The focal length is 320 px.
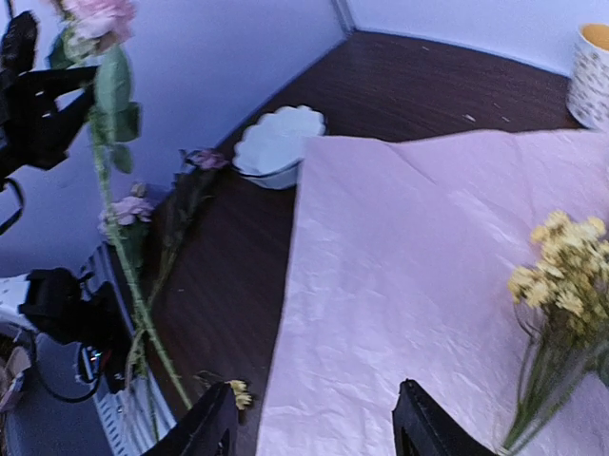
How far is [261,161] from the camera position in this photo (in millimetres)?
471

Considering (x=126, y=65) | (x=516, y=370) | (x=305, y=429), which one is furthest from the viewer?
(x=305, y=429)

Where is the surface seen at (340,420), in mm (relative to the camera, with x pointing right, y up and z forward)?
(27, -172, 249)

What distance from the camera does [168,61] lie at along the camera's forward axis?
480 millimetres

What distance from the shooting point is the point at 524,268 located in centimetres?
25.4

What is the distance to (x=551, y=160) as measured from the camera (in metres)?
0.293

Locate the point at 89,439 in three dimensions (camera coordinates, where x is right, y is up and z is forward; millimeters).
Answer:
(-319, -311, 321)

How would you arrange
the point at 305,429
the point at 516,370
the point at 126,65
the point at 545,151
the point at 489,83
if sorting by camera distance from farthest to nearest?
the point at 489,83 → the point at 545,151 → the point at 305,429 → the point at 516,370 → the point at 126,65

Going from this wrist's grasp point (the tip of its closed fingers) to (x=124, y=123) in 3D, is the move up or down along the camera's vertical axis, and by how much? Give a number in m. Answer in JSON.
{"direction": "up", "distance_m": 0.131}

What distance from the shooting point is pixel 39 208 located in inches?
17.55

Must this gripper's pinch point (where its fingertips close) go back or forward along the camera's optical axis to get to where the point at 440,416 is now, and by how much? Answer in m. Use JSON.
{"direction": "back", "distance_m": 0.026}

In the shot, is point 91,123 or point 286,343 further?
point 286,343

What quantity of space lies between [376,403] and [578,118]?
410 mm

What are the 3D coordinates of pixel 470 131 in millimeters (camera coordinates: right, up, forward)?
(204, 120, 362)

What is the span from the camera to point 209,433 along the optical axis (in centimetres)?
7.1

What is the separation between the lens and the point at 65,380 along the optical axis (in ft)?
1.309

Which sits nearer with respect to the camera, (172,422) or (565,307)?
(565,307)

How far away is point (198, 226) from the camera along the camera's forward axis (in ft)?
1.508

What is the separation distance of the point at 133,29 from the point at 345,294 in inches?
20.42

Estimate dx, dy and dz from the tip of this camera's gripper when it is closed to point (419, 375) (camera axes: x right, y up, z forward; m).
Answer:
(0.093, -0.075, 0.155)

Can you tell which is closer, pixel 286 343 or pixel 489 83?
pixel 286 343

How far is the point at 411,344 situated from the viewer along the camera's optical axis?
265mm

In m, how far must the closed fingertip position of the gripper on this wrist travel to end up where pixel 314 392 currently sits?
0.205

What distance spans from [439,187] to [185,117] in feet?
1.526

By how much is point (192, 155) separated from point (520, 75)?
0.597 metres

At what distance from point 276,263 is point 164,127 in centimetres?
36.3

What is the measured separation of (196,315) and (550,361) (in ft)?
1.250
